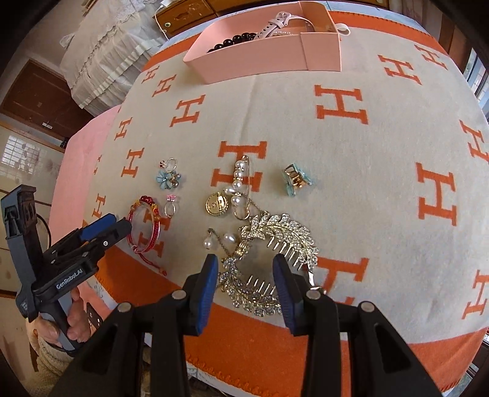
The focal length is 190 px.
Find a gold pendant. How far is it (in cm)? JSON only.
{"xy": [216, 204], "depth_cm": 15.2}
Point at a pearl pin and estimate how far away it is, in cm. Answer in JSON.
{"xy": [238, 183], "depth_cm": 15.0}
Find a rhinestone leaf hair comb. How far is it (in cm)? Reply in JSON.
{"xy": [275, 241], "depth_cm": 13.1}
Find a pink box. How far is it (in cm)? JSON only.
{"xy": [260, 58], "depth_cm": 14.6}
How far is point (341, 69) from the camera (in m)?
0.134
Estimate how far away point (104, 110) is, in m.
1.368
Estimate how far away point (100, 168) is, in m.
0.279
